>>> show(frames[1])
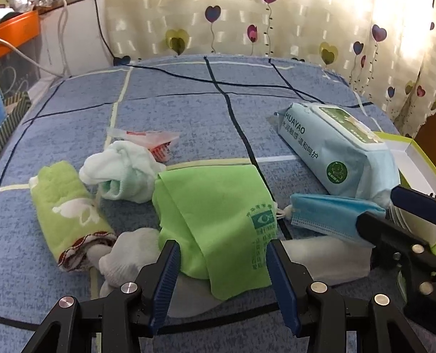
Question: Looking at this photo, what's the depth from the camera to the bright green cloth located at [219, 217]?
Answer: 13.5 centimetres

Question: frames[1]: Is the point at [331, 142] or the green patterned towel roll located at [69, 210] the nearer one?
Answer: the green patterned towel roll located at [69, 210]

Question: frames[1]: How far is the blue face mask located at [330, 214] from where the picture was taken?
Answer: 15.8 centimetres

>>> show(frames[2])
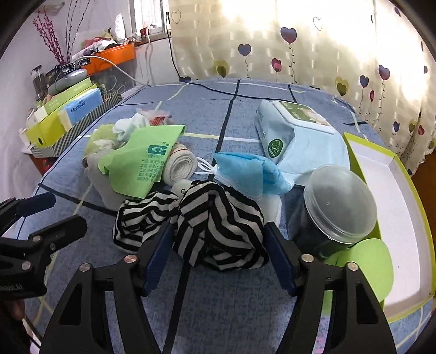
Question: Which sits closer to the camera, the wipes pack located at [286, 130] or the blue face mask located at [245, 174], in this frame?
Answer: the blue face mask

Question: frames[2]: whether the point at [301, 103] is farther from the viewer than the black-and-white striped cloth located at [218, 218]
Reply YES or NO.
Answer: YES

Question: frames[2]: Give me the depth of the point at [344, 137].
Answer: 20.4 centimetres

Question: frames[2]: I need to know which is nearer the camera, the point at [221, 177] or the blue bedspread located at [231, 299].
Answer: the blue bedspread located at [231, 299]

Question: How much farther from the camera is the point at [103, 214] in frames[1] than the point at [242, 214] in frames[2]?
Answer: 6.9 centimetres

